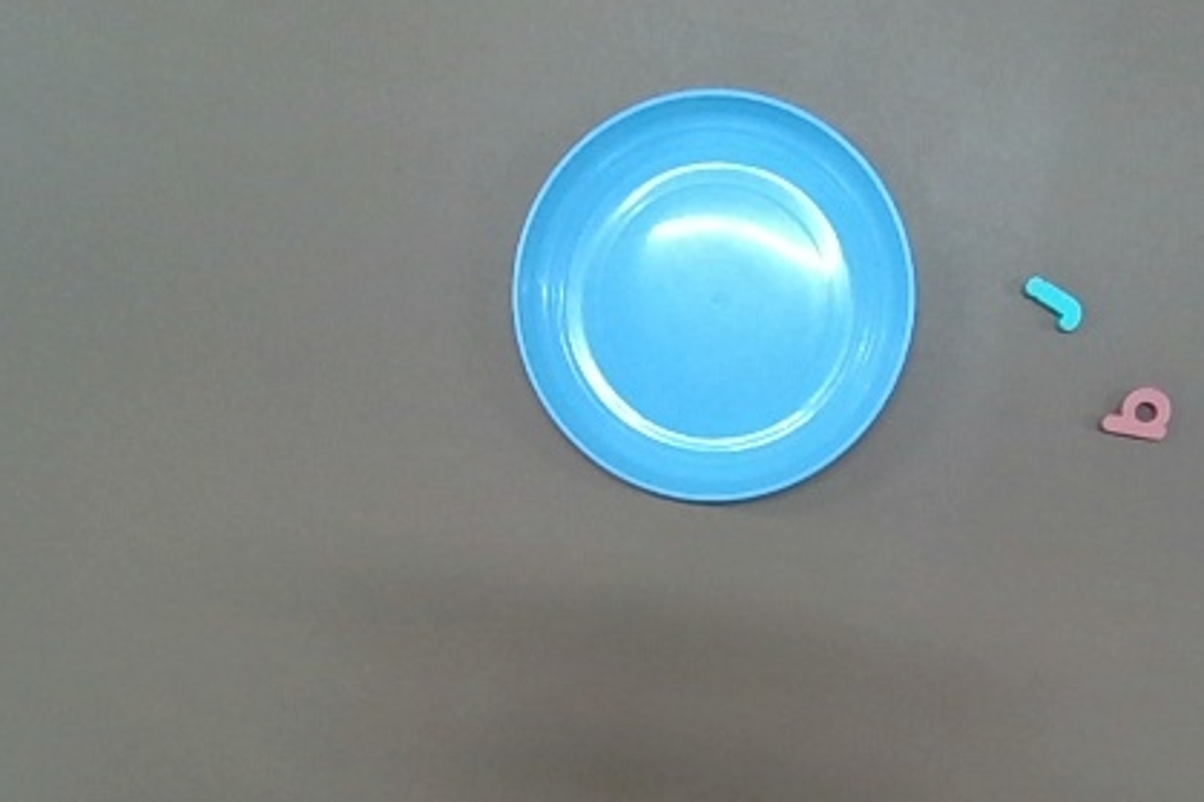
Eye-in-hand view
[request] how wide the blue plate is? Answer in inches.
[reply] Around 7.8 inches, I'd say.
